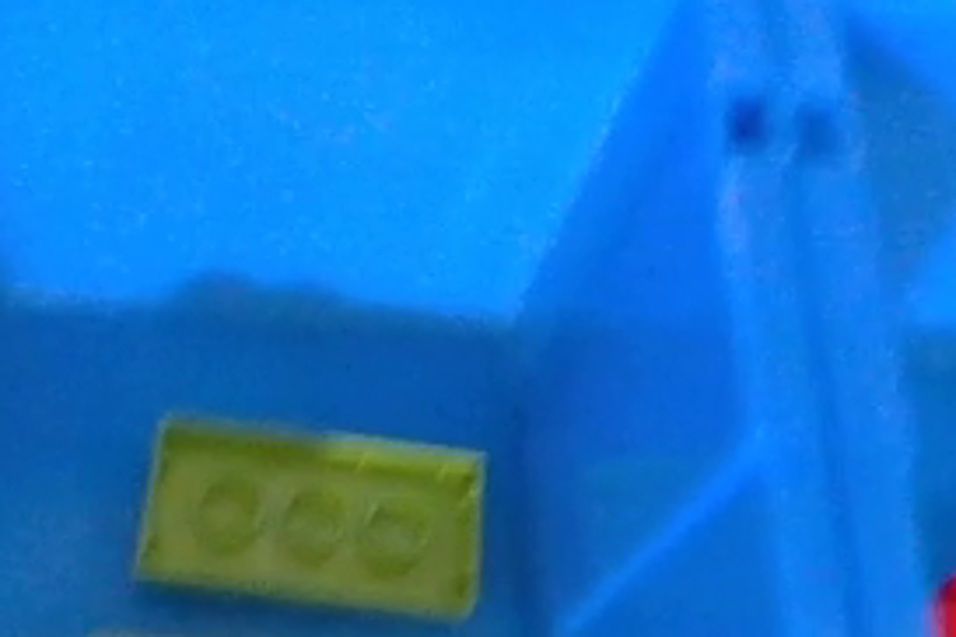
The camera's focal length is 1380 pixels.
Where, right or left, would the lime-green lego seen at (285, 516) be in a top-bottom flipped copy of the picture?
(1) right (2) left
2
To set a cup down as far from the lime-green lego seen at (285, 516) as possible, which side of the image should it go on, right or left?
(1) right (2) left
1
